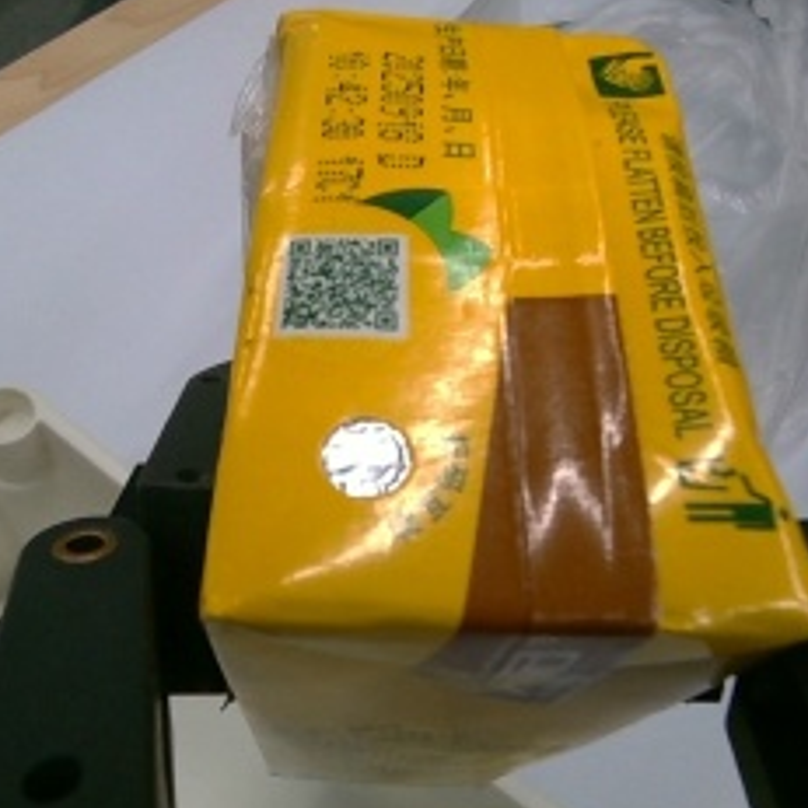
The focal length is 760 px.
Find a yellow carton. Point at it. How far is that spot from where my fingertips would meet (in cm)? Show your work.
Where the fingertips would meet: pixel (403, 423), depth ≈ 11.2 cm
Yellow carton: pixel (487, 358), depth ≈ 7.1 cm
Ahead = object depth - fingertip depth = 7.1 - 11.2 = -4.1 cm
Right of the fingertips ≈ 0.4 cm
Down from the fingertips ≈ -0.7 cm
Total distance = √(ahead² + right² + down²) = √((-4.1)² + 0.4² + (-0.7)²) = 4.2 cm
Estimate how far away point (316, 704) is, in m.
0.082
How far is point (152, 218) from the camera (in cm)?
34.5
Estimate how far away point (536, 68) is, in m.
0.089
